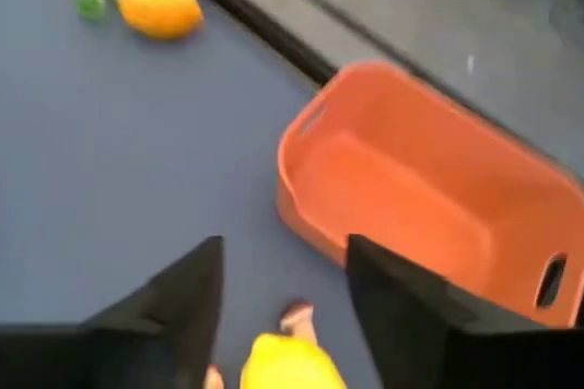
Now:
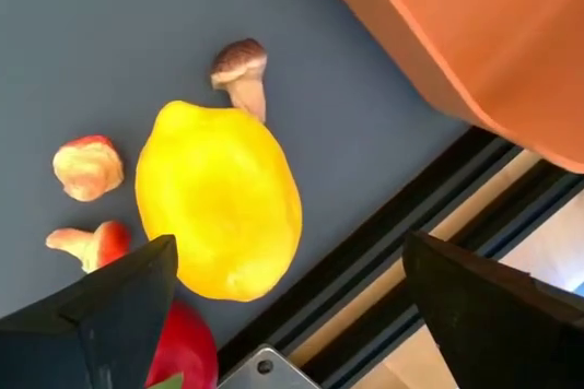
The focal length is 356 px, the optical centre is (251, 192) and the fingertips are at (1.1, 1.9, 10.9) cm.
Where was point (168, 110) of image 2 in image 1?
[263, 338]
